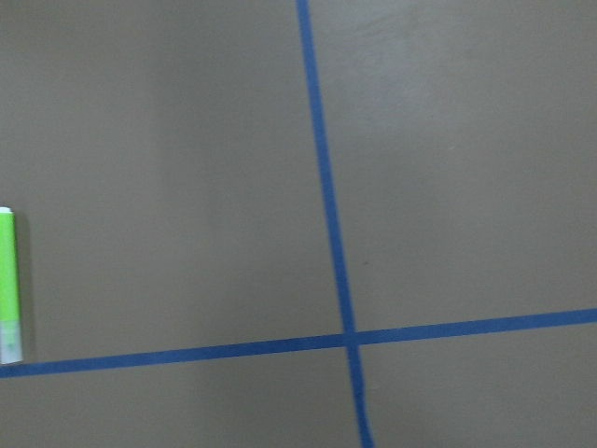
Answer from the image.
Q1. Compute the depth difference, the point at column 1, row 44 minus the point at column 384, row 377. Measure in cm. Round it. Number only.
A1. 7

Q2. Could you estimate how far the point at column 293, row 186 is from the camera, in cm? Round it. Number only.
A2. 34

Q3. How far is the point at column 294, row 64 from where the picture was taken, in cm? Round it. Number only.
A3. 35

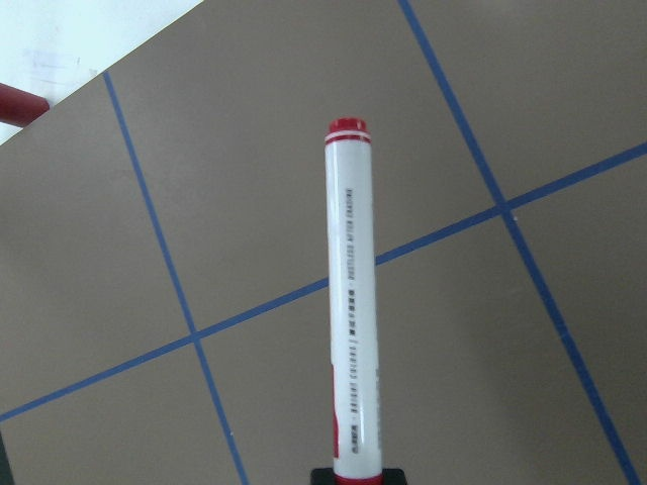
Q4. Could you estimate how far the point at column 561, row 329 is from the camera, in cm? Round it. Number only.
A4. 45

Q5. How far is the point at column 435, row 227 from where the picture was taken, in cm? Round it. Number only.
A5. 50

